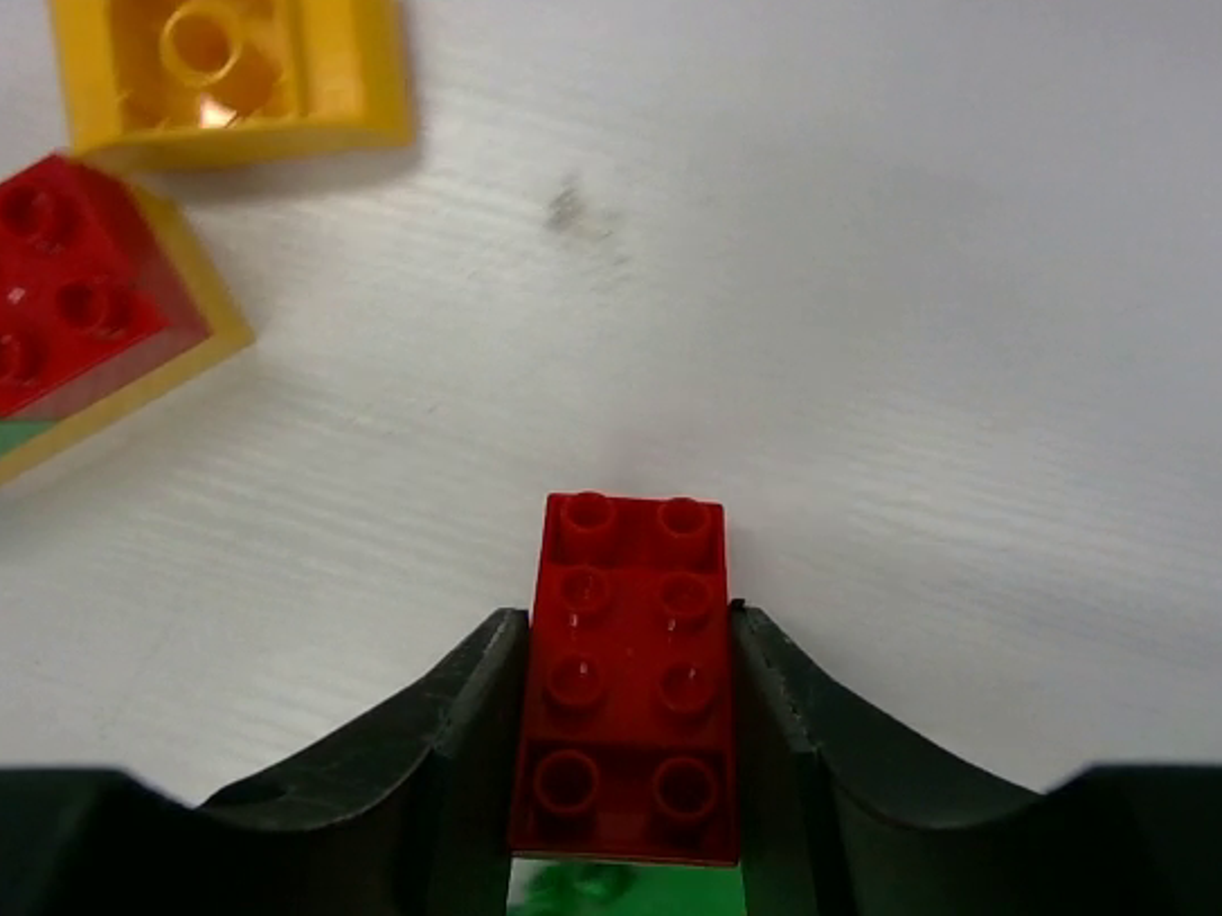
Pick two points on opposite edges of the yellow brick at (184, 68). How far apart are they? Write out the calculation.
Physical size ≈ 5.9 cm
Edge pixels: (61, 68), (408, 68)
Size in pixels = 408 - 61 = 347 px
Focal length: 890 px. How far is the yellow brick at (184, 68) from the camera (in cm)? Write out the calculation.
Distance = focal length × physical size / size in pixels = 890 × 5.9 / 347 = 15.1 cm
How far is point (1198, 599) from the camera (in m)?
0.189
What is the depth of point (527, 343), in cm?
17.9
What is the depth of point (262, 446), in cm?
17.9
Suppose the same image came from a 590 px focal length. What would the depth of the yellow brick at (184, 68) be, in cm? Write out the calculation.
Distance = focal length × physical size / size in pixels = 590 × 5.9 / 347 = 10.0 cm
